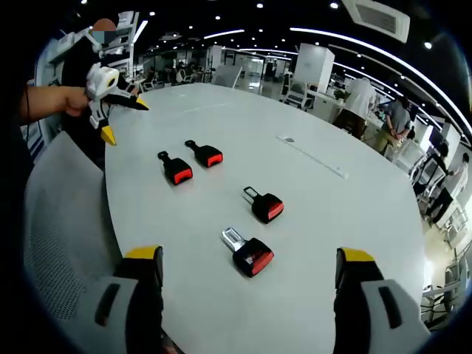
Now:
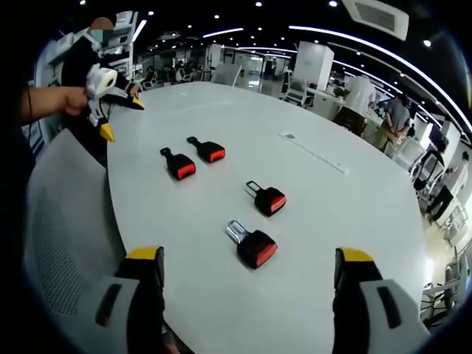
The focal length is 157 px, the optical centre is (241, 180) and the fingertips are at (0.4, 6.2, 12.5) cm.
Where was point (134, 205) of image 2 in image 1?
[130, 209]
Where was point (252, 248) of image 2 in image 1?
[248, 256]
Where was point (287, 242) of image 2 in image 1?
[284, 249]
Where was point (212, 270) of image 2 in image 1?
[208, 278]
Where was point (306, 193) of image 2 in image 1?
[305, 199]
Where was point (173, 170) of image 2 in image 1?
[170, 174]
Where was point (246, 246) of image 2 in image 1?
[242, 254]
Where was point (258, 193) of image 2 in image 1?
[255, 200]
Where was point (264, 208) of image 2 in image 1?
[261, 215]
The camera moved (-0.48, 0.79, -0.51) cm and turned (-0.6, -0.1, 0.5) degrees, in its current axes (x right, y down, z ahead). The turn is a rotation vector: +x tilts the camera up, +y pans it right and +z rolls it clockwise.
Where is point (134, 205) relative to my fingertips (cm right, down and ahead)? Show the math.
Same point in image 1: (130, 209)
Lens distortion: too large to triangulate
Depth by eye ≈ 26.3 cm
Right of the camera ≈ -22.1 cm
Down from the camera ≈ 5.1 cm
Offset = (right, down, depth) − fingertips = (-22.1, 5.1, 26.3) − (0.4, 6.2, 12.5) = (-22.5, -1.1, 13.8) cm
Is that point where the fingertips would close? no
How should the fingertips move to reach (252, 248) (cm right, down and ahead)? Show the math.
Same point in image 1: (248, 256)
Lens distortion: small
Corrected for the turn = (248, 256) rotated by (0.6, 0.1, -0.5) degrees = (249, 254)
Disparity in y = 254 − 248 = 6 px, too small to triangulate
Depth by eye ≈ 21.0 cm
Right of the camera ≈ 1.5 cm
Down from the camera ≈ 9.7 cm
Offset = (right, down, depth) − fingertips = (1.5, 9.7, 21.0) − (0.4, 6.2, 12.5) = (1.1, 3.5, 8.5) cm
Is that point where the fingertips would close? no
